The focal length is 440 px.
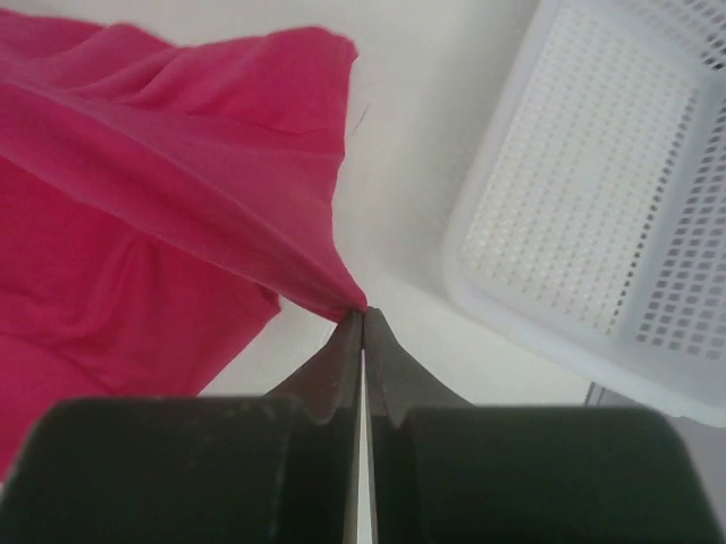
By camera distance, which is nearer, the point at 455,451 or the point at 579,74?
the point at 455,451

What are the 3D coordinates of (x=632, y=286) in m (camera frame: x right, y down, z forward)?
(0.251, 0.008, 0.411)

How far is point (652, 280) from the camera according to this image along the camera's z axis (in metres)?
0.407

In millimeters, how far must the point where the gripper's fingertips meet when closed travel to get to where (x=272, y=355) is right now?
201

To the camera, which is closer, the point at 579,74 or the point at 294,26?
the point at 294,26

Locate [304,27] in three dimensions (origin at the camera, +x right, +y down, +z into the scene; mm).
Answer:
(-44, -186, 326)

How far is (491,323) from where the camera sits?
0.859 ft

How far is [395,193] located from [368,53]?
0.376ft

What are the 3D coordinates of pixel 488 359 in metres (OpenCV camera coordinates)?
(0.105, 0.070, 0.375)

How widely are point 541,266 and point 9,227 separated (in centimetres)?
40.6

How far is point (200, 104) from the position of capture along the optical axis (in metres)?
0.279

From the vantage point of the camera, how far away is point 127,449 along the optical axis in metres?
0.032

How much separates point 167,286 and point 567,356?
0.901 ft

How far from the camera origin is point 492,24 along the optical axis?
0.381 m

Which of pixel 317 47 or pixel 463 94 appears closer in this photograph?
pixel 317 47

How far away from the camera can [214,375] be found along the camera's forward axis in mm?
319

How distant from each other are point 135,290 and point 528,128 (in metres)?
0.344

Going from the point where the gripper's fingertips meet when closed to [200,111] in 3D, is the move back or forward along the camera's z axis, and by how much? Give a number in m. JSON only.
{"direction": "forward", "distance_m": 0.130}

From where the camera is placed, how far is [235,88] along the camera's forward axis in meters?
0.284

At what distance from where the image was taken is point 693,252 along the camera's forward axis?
393 millimetres

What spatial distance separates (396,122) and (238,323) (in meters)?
0.202

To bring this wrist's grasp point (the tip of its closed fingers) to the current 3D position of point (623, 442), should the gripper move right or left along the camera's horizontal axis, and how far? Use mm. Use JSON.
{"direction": "right", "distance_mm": 20}

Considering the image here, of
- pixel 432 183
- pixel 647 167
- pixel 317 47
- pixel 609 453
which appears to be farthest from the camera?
pixel 647 167

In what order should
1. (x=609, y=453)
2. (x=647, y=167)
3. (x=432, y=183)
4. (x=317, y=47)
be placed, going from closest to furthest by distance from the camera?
(x=609, y=453), (x=317, y=47), (x=432, y=183), (x=647, y=167)

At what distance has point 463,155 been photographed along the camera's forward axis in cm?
37.3

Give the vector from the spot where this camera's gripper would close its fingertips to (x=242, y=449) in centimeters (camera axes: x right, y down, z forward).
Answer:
(-0.8, -0.5, -11.7)

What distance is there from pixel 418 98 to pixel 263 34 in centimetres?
13.0
